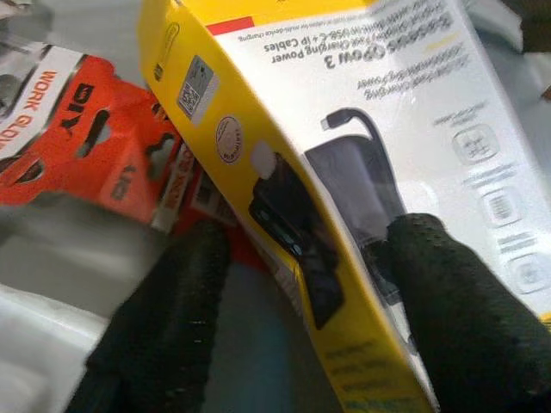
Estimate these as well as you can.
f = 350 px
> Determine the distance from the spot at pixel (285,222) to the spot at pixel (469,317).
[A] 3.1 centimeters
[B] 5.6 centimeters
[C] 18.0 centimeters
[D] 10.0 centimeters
[B] 5.6 centimeters
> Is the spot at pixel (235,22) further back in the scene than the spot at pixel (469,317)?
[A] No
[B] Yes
[B] Yes
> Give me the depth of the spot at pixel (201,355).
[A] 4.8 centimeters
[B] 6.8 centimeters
[B] 6.8 centimeters
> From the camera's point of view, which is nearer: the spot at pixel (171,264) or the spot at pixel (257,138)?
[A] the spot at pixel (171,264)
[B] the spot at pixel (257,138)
[A] the spot at pixel (171,264)
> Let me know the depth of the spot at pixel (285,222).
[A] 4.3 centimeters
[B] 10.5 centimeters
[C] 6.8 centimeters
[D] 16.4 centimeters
[B] 10.5 centimeters
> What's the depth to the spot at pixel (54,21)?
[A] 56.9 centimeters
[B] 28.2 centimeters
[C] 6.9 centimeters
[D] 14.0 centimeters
[D] 14.0 centimeters
